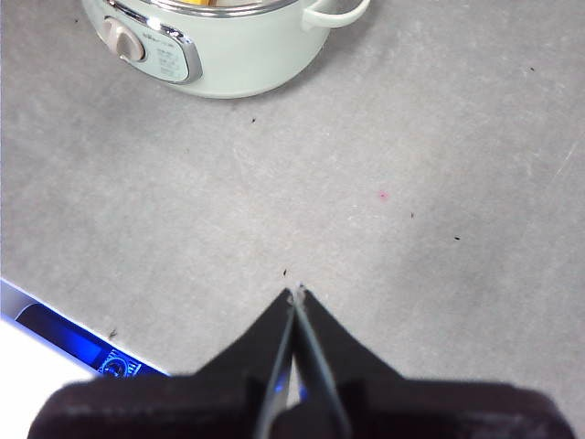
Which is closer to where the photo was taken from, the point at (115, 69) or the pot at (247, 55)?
The pot at (247, 55)
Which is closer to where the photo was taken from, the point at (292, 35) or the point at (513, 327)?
The point at (292, 35)
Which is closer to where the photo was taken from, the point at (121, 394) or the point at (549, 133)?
The point at (121, 394)
